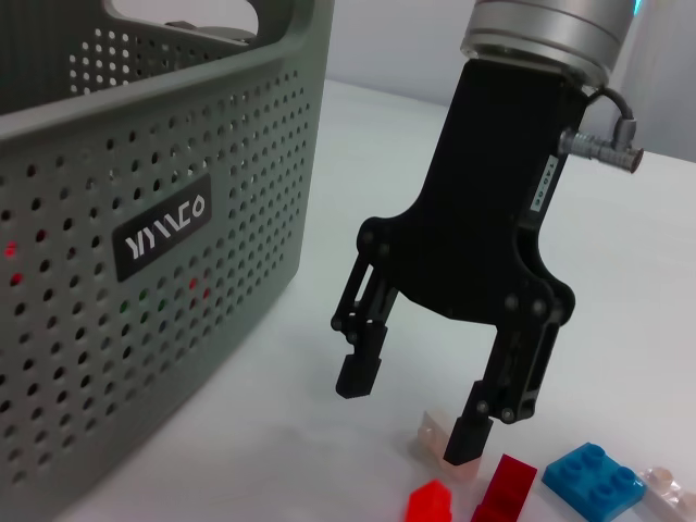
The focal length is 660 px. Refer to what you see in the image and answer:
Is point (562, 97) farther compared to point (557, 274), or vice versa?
point (557, 274)

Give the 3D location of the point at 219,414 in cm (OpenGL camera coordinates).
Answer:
(-5.7, -7.0, -31.1)

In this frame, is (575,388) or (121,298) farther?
(575,388)

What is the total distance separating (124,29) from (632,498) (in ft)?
1.275

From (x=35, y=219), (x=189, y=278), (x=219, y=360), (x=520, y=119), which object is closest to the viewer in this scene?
(x=35, y=219)

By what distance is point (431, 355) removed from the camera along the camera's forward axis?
370mm

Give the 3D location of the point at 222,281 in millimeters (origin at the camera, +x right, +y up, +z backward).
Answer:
(-54, -7, -301)

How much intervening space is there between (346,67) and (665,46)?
1.210ft

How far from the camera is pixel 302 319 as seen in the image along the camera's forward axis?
15.17 inches

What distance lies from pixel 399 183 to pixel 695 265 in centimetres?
24.0

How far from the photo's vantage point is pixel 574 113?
8.58 inches

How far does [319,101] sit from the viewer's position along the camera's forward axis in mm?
353

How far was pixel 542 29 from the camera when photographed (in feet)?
0.676

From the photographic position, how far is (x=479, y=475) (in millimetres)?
297

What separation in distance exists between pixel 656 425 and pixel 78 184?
0.296 metres

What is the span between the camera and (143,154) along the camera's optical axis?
0.221 m

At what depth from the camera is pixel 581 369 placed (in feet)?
1.226
